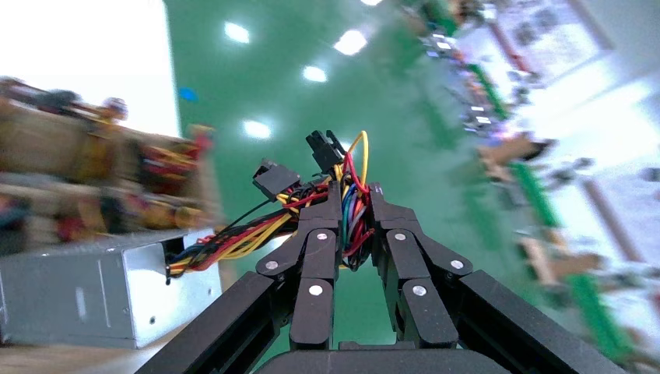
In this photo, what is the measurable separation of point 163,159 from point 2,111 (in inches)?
6.50

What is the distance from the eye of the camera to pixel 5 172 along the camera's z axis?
0.402 meters

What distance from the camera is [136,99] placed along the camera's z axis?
32.19 inches

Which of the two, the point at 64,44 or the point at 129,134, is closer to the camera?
the point at 129,134

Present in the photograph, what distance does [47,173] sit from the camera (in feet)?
1.431

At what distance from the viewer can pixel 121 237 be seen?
38.3 cm

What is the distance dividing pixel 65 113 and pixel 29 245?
0.155m

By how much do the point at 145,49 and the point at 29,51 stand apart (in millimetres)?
257

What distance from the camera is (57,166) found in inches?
17.30

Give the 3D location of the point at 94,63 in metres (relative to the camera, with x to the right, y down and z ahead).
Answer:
(-0.551, -0.295, 0.780)

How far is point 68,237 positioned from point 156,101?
584 millimetres

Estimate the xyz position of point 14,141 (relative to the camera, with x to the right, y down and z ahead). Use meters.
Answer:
(-0.359, -0.056, 0.380)

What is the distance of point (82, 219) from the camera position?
14.92 inches

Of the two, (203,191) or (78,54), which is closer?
(203,191)

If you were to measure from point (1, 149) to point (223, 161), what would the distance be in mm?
1369

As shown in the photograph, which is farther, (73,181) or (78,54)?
(78,54)

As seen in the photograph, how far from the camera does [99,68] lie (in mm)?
781

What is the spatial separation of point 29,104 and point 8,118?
25 mm

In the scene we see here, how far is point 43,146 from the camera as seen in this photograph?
40.5 cm

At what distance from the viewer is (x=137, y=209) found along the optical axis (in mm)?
407

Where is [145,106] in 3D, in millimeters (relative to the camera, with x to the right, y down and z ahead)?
(-458, -206, 826)
